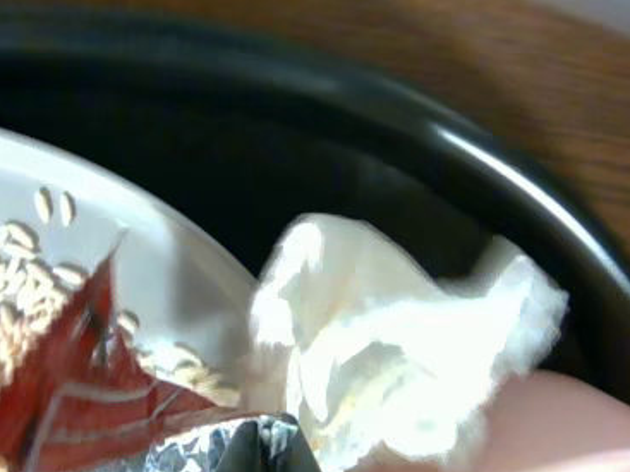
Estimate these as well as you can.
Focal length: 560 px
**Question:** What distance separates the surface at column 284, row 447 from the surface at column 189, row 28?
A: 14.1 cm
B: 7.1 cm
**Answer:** B

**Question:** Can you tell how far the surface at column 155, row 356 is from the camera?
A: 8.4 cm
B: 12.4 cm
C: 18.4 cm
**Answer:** B

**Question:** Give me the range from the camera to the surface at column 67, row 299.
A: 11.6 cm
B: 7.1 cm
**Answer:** A

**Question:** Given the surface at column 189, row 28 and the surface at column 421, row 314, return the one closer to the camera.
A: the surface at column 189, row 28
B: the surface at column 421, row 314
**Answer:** A

